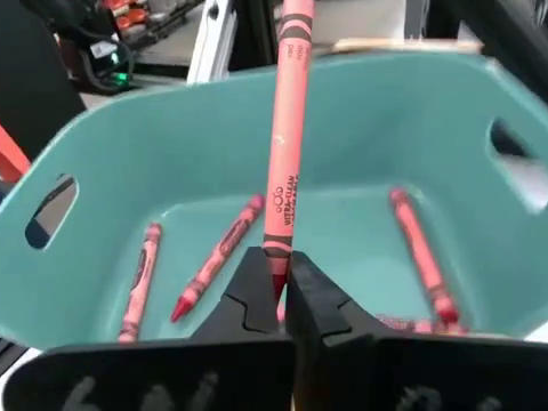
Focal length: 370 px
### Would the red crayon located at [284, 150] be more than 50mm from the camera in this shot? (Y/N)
Y

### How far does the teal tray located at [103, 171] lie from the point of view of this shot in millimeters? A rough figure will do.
Approx. 198mm

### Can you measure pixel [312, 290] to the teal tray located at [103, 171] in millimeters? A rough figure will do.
Approx. 162mm

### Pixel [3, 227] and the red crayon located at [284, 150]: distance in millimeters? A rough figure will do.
Approx. 118mm

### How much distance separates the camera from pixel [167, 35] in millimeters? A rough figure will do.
Approx. 2581mm

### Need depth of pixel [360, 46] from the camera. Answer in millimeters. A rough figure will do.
Approx. 363mm

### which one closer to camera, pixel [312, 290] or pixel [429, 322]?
Pixel [312, 290]

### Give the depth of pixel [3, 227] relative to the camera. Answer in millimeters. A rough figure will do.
Approx. 136mm

